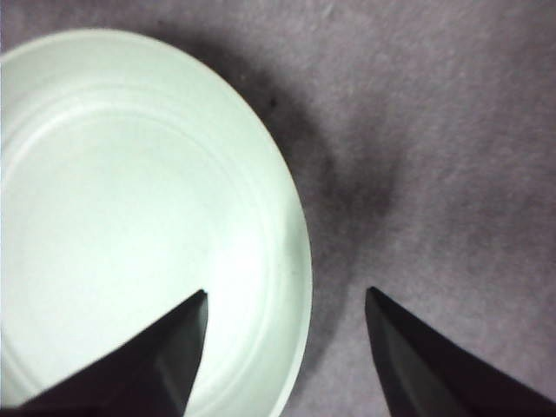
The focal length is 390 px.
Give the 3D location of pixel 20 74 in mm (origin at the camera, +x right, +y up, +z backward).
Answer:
(-115, 58, -170)

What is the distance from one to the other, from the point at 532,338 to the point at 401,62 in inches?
4.57

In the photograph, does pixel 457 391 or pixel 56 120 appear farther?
pixel 56 120

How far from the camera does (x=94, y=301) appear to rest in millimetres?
186

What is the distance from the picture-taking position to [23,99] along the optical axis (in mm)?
178

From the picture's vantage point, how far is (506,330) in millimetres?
148

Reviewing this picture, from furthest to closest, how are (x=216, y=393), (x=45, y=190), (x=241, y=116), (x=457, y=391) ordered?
(x=45, y=190) > (x=216, y=393) > (x=241, y=116) > (x=457, y=391)

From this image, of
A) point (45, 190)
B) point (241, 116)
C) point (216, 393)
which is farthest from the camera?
point (45, 190)

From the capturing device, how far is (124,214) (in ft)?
0.597

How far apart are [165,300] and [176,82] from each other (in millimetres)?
95

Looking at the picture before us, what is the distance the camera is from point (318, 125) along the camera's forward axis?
16.4 cm

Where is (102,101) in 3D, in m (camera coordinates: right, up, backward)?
(-0.083, 0.049, -0.180)

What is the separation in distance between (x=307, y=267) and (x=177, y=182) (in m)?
0.075

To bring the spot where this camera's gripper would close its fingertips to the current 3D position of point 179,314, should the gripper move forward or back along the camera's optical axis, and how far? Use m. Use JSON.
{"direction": "back", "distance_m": 0.021}

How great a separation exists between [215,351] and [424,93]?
0.139 meters

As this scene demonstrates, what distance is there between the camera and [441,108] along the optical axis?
153 millimetres

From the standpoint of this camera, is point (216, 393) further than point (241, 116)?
Yes

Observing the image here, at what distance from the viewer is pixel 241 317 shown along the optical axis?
0.552 feet

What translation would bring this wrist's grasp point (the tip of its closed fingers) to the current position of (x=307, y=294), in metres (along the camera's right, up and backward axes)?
(0.007, -0.002, -0.018)

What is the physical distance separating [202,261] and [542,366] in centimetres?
13.9

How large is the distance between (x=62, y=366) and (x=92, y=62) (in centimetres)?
14.2

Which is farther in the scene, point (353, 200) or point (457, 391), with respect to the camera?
point (353, 200)

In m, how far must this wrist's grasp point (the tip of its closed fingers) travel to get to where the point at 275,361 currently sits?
0.040

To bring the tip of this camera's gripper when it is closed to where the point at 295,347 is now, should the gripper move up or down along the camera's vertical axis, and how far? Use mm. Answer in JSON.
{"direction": "down", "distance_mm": 21}

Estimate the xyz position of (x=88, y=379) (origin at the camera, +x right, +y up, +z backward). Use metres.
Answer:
(-0.037, -0.033, -0.074)

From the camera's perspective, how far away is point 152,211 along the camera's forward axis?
0.179m

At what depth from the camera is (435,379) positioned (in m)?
0.076
